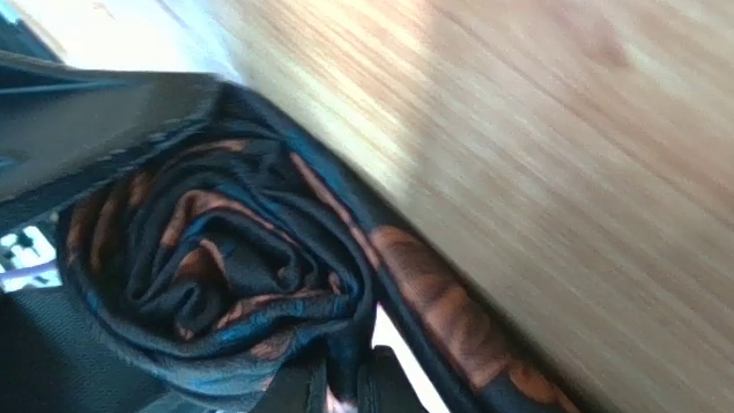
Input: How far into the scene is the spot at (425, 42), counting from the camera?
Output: The spot at (425, 42) sits about 7.5 centimeters away.
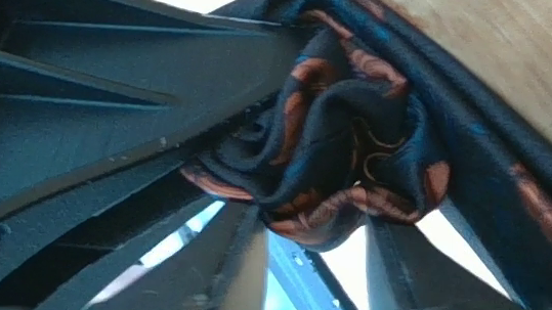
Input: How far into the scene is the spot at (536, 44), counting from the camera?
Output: The spot at (536, 44) sits about 9.5 centimeters away.
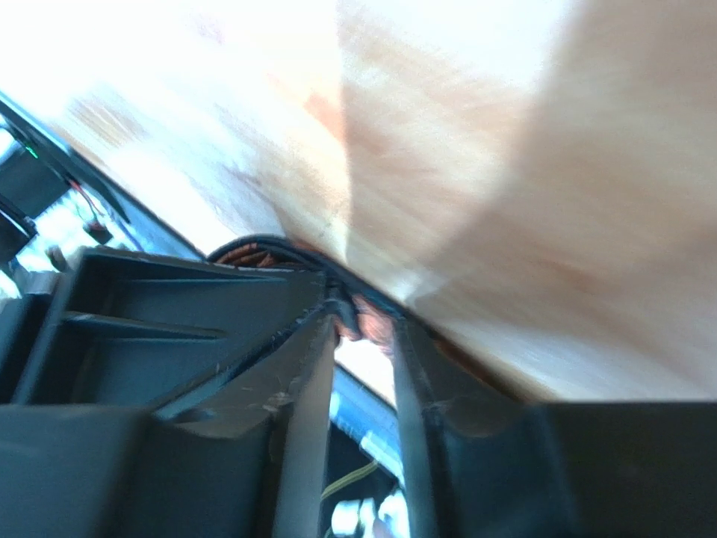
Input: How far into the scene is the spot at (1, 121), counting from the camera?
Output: The spot at (1, 121) sits about 56.3 centimeters away.
